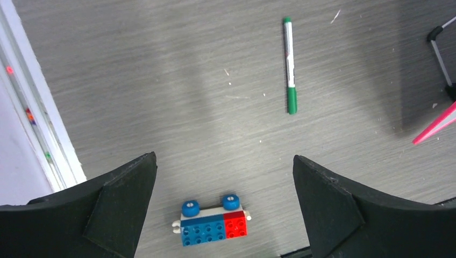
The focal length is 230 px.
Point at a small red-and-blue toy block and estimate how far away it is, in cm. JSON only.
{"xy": [215, 224], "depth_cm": 33.7}
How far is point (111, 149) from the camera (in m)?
0.342
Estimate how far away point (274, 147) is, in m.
0.376
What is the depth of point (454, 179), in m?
0.437
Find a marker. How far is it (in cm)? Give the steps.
Position in the image: (287, 20)
Edge pixels: (288, 16), (292, 114)
Apparent size = sqrt((292 - 288)**2 + (114 - 16)**2) = 98 px
Real size ~ 14.3 cm
Depth = focal length * real size / apparent size = 230 * 14.3 / 98 = 33.6 cm
